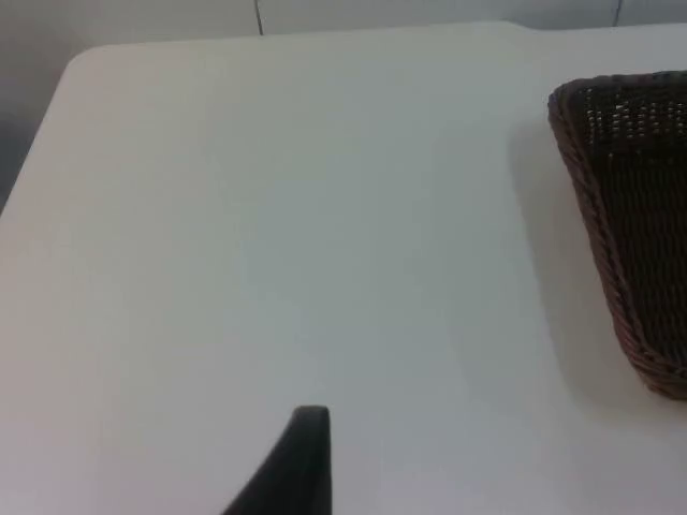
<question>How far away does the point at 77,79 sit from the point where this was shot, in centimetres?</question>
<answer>About 70.2 cm from the camera.</answer>
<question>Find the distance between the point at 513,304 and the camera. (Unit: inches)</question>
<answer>19.0 in.</answer>
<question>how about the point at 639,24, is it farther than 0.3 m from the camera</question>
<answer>yes</answer>
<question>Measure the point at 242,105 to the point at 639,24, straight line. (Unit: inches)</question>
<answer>The distance is about 18.0 in.</answer>
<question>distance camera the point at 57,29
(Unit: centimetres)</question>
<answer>About 72.4 cm from the camera.</answer>
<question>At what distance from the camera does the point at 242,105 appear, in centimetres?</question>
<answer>Depth: 65.9 cm.</answer>
